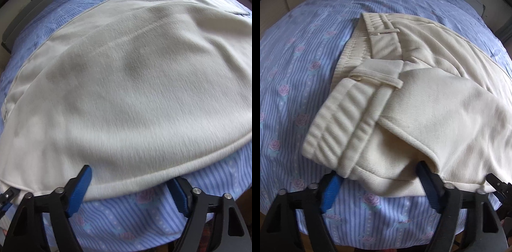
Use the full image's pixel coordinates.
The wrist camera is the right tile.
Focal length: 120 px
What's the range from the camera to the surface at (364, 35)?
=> From the viewpoint of this photo, the surface at (364, 35) is 16.4 centimeters away.
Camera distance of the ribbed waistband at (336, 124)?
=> The ribbed waistband at (336, 124) appears at a camera distance of 8.7 centimeters.
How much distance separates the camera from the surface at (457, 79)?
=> Along the camera's viewing axis, the surface at (457, 79) is 13.2 centimeters out.
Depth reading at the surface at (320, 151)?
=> The depth of the surface at (320, 151) is 8.2 centimeters.
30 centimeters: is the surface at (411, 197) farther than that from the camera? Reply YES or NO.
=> NO
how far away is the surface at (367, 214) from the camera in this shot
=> The camera is separated from the surface at (367, 214) by 11.9 centimeters.
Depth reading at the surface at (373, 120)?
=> The camera is separated from the surface at (373, 120) by 9.1 centimeters.
